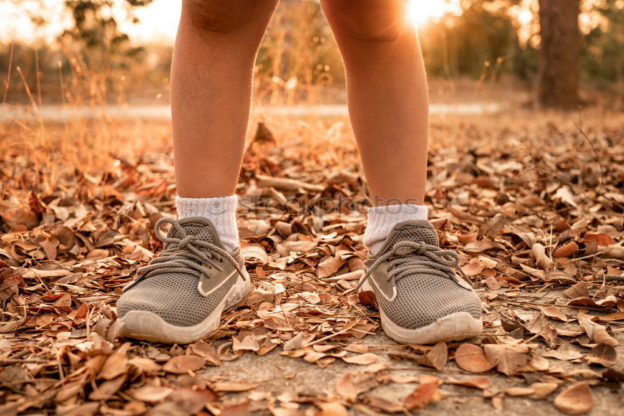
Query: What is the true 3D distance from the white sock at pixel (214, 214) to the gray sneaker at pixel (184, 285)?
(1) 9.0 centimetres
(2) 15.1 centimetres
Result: (1) 9.0 centimetres
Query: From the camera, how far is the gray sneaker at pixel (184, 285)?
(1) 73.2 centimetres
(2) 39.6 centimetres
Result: (1) 73.2 centimetres
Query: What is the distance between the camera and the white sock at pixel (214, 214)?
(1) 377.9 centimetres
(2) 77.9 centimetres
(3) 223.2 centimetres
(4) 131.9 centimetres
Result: (2) 77.9 centimetres
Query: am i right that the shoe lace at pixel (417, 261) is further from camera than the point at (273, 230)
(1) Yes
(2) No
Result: (2) No
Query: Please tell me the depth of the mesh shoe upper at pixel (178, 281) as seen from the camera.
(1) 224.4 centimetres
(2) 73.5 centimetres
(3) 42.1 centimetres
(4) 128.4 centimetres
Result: (2) 73.5 centimetres
